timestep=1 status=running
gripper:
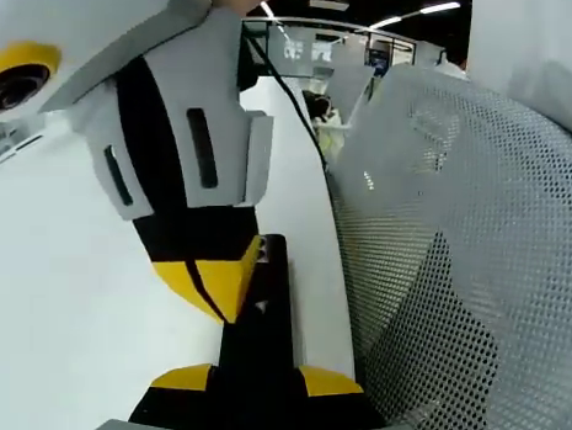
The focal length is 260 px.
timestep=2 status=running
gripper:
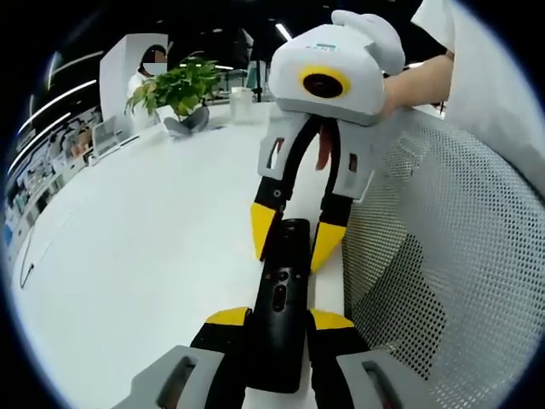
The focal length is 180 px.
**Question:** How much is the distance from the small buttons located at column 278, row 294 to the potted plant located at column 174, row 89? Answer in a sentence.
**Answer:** The 3D distance between the small buttons located at column 278, row 294 and the potted plant located at column 174, row 89 comes to 27.0 inches.

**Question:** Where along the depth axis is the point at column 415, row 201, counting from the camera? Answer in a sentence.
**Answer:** The estimated depth of the point at column 415, row 201 from the camera is 5.7 inches.

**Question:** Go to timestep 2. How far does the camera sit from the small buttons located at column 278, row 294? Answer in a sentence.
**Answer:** From the lens, the small buttons located at column 278, row 294 is about 4.4 inches away.

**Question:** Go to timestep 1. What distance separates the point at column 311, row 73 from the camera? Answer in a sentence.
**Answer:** The estimated depth of the point at column 311, row 73 from the camera is 191.2 inches.

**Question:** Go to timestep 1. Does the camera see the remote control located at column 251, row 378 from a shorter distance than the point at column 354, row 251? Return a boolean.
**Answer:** True

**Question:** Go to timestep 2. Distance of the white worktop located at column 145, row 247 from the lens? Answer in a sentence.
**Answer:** The depth of the white worktop located at column 145, row 247 is 6.4 inches.

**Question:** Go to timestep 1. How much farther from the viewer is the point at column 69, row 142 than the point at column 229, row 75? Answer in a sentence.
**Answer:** The extra depth of the point at column 69, row 142 over the point at column 229, row 75 is 15.9 inches.

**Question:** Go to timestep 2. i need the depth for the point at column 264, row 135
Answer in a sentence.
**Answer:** The estimated depth of the point at column 264, row 135 from the camera is 18.4 inches.

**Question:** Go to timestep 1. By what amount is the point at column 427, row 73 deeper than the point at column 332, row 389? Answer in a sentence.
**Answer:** The point at column 427, row 73 is more remote from the camera than the point at column 332, row 389 by 4.9 inches.

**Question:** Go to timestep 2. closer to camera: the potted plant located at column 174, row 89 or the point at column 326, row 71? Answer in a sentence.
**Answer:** Measured from the camera, the closer of the potted plant located at column 174, row 89 and the point at column 326, row 71 is the point at column 326, row 71.

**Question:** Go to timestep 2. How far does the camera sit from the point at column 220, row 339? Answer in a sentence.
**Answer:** The depth of the point at column 220, row 339 is 2.6 inches.

